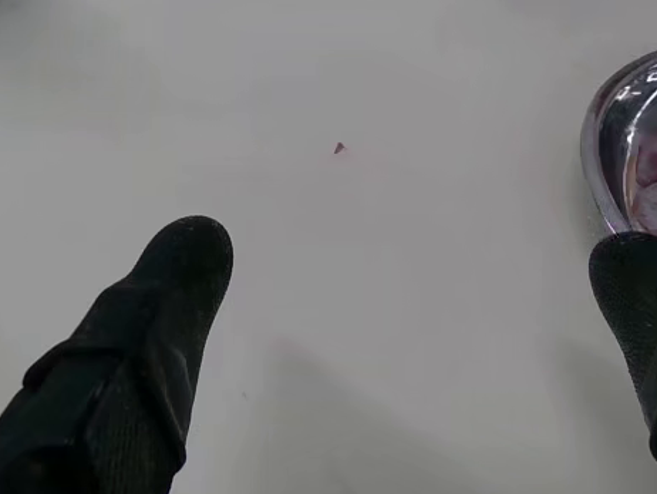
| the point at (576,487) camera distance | 5 inches |
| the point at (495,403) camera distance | 6 inches |
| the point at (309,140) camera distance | 8 inches |
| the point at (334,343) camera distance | 6 inches |
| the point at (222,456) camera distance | 6 inches |
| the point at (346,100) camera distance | 9 inches |
